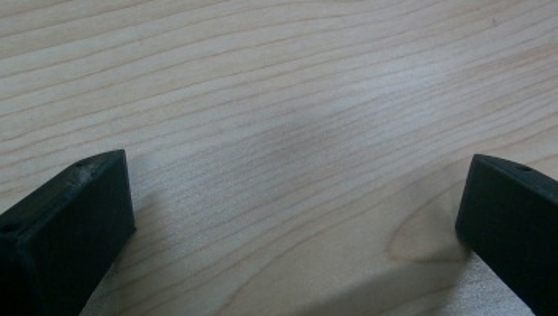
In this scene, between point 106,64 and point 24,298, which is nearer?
point 24,298

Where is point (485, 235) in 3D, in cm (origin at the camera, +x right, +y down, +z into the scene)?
(4.7, 1.8, 7.9)

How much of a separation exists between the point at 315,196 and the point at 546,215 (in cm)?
5.4

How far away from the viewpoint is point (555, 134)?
113 millimetres

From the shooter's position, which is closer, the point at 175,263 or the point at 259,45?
the point at 175,263

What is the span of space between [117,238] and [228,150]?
0.042 metres

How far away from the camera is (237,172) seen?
0.104 meters

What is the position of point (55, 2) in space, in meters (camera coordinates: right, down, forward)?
(-0.089, -0.062, 0.129)

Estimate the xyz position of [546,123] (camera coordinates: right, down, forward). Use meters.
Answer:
(0.088, -0.011, 0.115)

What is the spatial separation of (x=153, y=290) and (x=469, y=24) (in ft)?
0.475

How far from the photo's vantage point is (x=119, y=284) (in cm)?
8.9

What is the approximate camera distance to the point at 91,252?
0.069 meters

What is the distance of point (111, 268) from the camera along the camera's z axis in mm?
91

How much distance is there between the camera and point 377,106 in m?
0.115

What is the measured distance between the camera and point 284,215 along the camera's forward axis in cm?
9.9

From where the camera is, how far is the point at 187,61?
0.393ft

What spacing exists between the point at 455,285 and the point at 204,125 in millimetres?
86

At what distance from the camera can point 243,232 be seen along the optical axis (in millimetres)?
96

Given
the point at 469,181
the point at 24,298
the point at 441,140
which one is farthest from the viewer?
the point at 441,140

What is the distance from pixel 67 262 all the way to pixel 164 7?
0.342ft

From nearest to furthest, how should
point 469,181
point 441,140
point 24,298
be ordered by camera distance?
point 24,298, point 469,181, point 441,140

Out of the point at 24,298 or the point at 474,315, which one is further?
the point at 474,315

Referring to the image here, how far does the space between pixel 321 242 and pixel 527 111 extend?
0.084 metres
